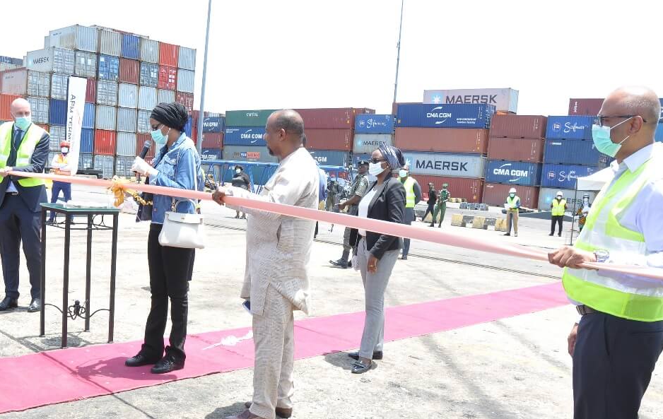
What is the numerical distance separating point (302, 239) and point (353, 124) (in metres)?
45.7

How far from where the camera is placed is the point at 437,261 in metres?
11.8

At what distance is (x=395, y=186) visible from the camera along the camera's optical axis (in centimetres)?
495

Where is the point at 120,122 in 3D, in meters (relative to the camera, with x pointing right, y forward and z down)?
(-13.49, 38.18, -5.56)

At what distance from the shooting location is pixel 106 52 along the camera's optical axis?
3729cm

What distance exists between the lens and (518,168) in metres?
41.9

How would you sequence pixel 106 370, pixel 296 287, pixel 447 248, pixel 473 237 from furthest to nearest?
pixel 447 248
pixel 106 370
pixel 296 287
pixel 473 237

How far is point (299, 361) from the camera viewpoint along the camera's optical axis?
15.8ft

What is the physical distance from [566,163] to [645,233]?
41271mm

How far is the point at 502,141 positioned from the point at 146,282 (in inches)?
1511

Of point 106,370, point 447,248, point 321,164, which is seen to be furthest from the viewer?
point 321,164

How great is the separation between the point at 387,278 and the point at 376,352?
2.18 feet

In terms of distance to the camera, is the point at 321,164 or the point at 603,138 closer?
the point at 603,138

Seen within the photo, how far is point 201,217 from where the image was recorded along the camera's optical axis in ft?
13.6

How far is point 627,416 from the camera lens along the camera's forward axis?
85.2 inches

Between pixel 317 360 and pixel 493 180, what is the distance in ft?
129

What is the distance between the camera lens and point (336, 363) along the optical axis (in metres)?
4.88

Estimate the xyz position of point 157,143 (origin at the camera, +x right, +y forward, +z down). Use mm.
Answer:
(-1317, 4529, -499)

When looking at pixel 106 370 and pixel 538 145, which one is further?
pixel 538 145

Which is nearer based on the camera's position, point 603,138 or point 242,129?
point 603,138

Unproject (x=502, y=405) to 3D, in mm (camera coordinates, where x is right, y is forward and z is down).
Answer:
(1211, 4181, 1389)

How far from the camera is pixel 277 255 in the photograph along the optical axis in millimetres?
3439

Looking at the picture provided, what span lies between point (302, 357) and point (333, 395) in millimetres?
832
